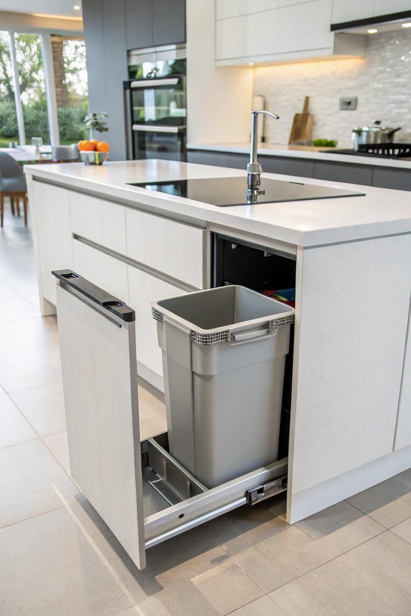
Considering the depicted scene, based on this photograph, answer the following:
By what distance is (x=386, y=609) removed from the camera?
1.30 meters

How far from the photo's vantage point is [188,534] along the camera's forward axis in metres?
1.55

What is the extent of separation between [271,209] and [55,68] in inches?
318

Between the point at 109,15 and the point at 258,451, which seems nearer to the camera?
the point at 258,451

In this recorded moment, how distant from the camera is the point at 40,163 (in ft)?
20.1

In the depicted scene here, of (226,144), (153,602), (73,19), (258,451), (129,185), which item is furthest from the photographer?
(73,19)

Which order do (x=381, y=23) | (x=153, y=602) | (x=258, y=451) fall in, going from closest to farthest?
(x=153, y=602) < (x=258, y=451) < (x=381, y=23)

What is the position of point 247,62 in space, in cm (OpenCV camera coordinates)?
(34, -199, 446)

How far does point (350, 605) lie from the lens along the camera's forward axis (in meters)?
1.32

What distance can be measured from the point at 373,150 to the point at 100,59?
137 inches

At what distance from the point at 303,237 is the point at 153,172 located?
1603 millimetres

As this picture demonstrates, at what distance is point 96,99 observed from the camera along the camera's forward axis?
5.93 m

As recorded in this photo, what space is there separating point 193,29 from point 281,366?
12.9ft

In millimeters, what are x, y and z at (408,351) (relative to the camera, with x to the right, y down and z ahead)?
(613, 133, 1666)

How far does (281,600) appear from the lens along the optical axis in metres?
1.33

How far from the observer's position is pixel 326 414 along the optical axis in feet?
5.03

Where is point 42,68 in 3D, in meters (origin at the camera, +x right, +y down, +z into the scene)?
(-2.51, -3.70, 8.50)

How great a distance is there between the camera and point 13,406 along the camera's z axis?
7.43ft

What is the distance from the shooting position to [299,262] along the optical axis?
136 centimetres

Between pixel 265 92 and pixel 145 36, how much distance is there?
122 centimetres

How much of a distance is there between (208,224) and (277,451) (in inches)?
29.0

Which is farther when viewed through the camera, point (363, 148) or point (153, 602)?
point (363, 148)

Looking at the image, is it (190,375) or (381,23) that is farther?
(381,23)
